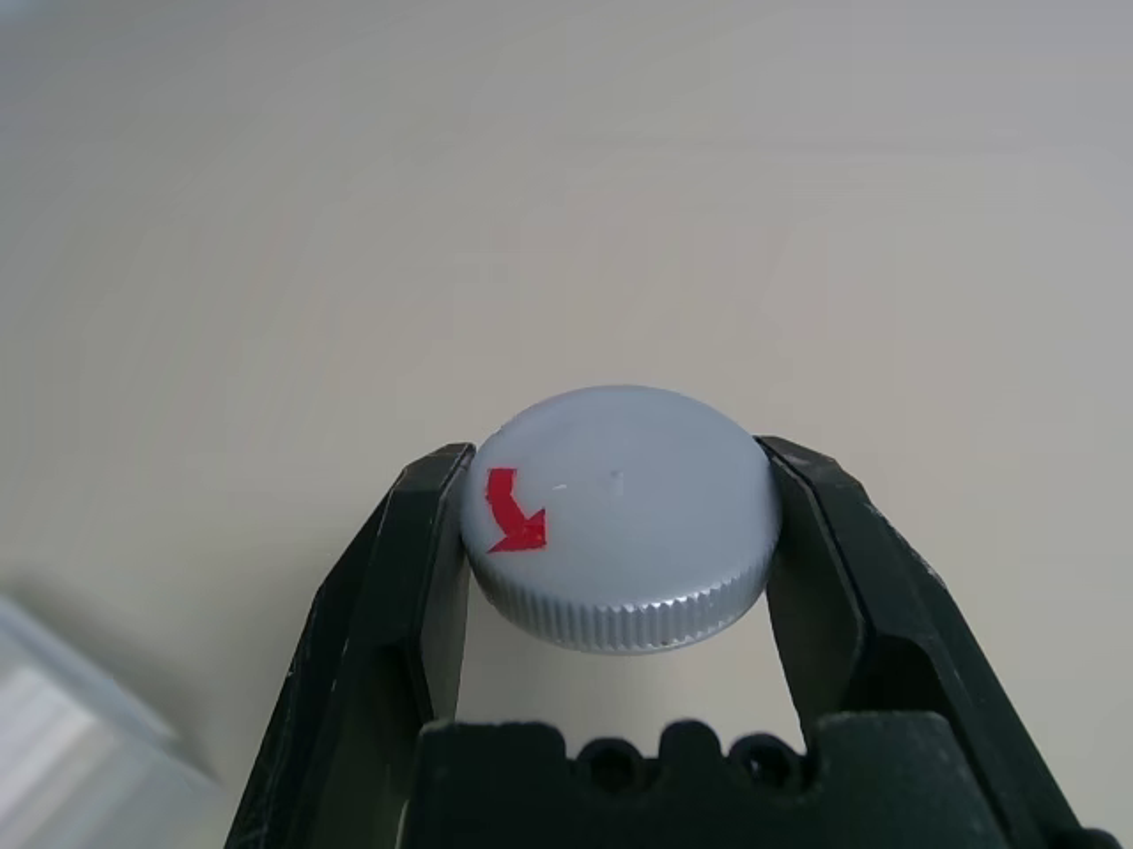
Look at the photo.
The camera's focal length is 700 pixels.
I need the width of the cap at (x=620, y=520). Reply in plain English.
Measured across, the cap at (x=620, y=520) comes to 4.8 centimetres.
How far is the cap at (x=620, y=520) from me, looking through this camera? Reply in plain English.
From where the picture was taken, the cap at (x=620, y=520) is about 10.2 centimetres away.
